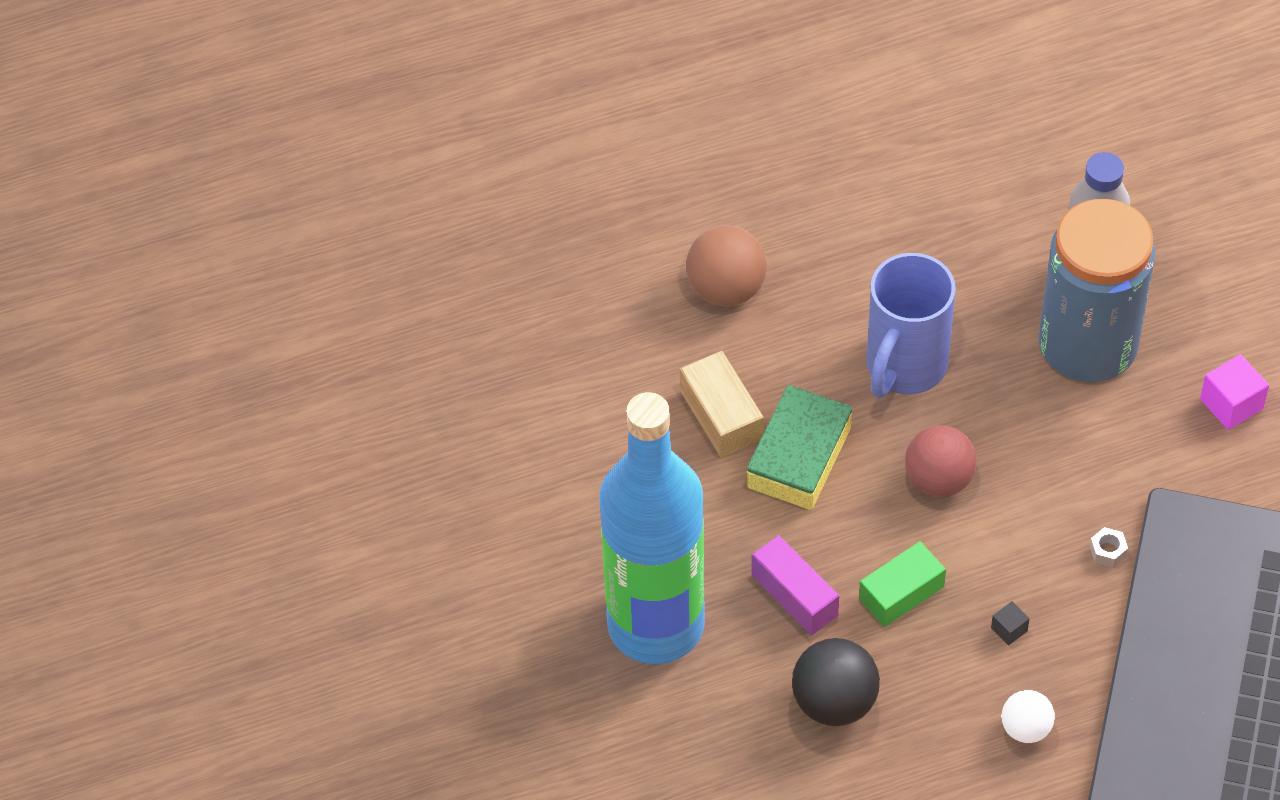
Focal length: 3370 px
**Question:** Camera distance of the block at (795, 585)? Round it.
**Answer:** ~260 cm.

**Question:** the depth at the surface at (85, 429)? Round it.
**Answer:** ~274 cm.

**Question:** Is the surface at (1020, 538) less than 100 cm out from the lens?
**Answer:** Nope.

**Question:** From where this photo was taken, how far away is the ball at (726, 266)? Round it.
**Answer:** ~274 cm.

